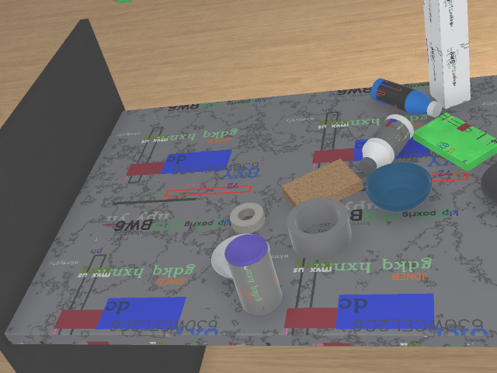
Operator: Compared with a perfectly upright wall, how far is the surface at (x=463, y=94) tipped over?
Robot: 0 deg
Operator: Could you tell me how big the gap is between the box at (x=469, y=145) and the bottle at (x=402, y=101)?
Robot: 1 cm
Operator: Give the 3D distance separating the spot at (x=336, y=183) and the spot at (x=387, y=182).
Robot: 9 cm
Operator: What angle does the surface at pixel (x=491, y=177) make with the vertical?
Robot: 53 deg
